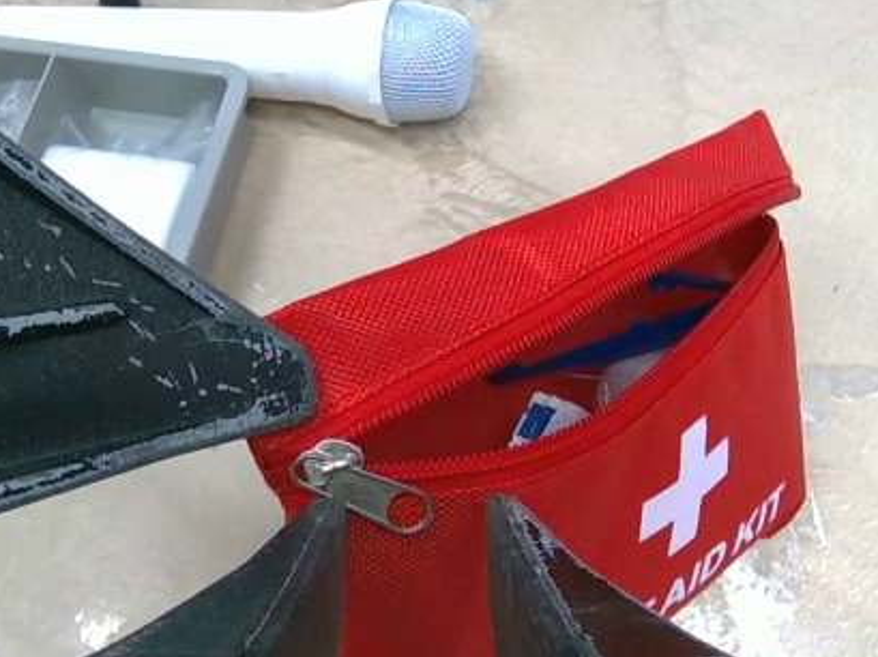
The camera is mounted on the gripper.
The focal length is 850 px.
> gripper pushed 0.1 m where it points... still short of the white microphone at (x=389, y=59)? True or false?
true
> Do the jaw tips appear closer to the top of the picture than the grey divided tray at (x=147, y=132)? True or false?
False.
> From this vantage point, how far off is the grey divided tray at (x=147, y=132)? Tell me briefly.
About 0.361 m.
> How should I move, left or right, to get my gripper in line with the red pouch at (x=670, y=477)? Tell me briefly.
right
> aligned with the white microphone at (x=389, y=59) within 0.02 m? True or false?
false
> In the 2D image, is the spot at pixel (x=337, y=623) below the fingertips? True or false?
True.
